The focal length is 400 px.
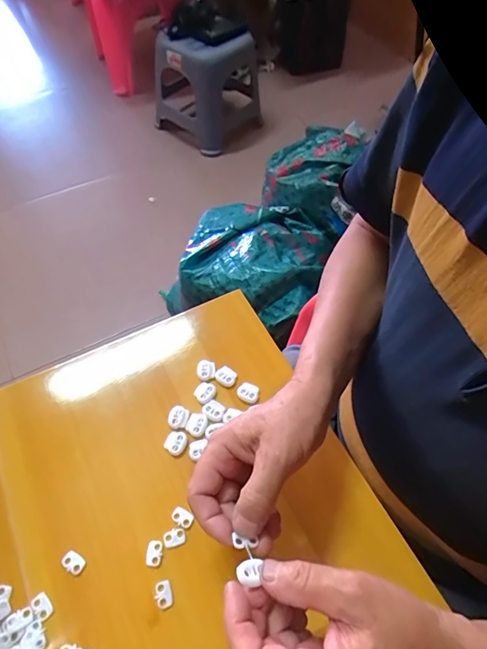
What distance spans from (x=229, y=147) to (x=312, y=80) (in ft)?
1.67

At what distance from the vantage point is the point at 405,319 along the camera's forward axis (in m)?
0.31

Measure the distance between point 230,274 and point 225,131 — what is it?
32.15 inches

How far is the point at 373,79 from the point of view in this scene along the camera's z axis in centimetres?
166.0

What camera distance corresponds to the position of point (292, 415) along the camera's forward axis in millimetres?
303

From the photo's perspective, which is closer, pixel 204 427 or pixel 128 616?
pixel 128 616

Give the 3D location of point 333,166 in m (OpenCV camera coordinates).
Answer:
(0.202, -0.355, 0.906)

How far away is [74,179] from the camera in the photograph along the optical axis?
2005 millimetres

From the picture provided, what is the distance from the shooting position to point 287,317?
0.77 metres

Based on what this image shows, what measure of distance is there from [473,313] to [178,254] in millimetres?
1377

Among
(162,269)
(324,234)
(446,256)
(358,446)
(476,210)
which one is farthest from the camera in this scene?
(162,269)

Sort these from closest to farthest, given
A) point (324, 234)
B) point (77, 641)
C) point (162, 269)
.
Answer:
point (77, 641) < point (324, 234) < point (162, 269)

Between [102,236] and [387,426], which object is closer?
[387,426]

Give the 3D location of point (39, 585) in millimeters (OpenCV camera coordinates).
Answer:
(-167, 214, 331)

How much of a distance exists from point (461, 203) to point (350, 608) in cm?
24.7

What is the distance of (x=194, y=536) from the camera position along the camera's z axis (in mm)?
355

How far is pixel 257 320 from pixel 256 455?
24.9 centimetres

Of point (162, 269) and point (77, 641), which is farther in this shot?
point (162, 269)

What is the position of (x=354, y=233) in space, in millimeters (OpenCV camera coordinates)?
(118, -97, 429)

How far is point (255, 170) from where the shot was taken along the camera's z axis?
1.58 meters

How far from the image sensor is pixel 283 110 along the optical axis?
5.150ft

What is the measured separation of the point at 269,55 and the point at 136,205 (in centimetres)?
88.5

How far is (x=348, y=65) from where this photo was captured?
5.418 ft
